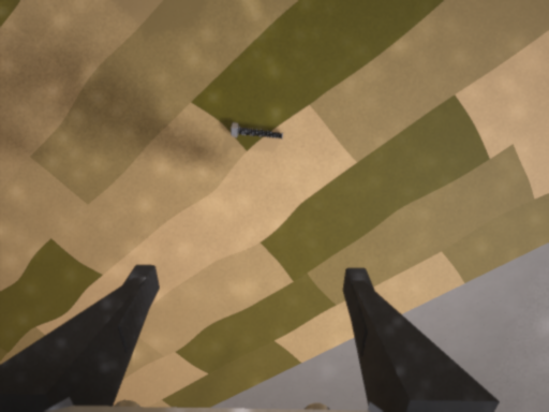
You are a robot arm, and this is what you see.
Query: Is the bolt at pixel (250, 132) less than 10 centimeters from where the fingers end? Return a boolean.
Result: true
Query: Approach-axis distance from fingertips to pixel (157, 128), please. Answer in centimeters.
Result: 6.4 centimeters ahead.
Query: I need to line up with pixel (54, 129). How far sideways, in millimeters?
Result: 106 millimeters left, approximately.
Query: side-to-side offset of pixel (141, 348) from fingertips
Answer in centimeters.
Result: 9.3 centimeters left, more or less.
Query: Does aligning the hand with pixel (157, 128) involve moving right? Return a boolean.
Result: false
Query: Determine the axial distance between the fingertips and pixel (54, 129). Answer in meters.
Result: Approx. 0.066 meters.
